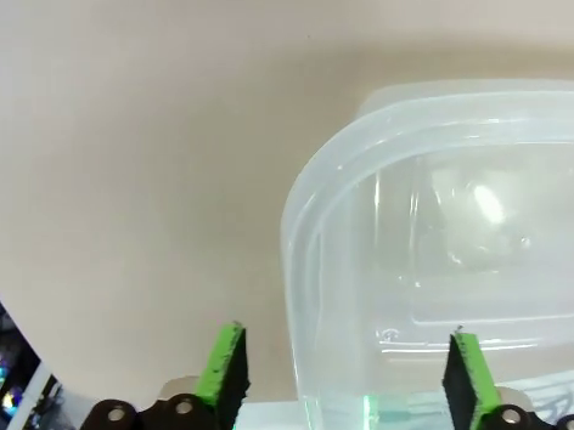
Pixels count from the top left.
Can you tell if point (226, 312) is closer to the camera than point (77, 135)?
No
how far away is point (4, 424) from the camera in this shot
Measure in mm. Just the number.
1296
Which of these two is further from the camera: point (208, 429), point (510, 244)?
point (510, 244)
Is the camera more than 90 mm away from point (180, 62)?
Yes
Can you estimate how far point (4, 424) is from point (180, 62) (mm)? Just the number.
1743
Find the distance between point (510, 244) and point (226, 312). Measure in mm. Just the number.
164
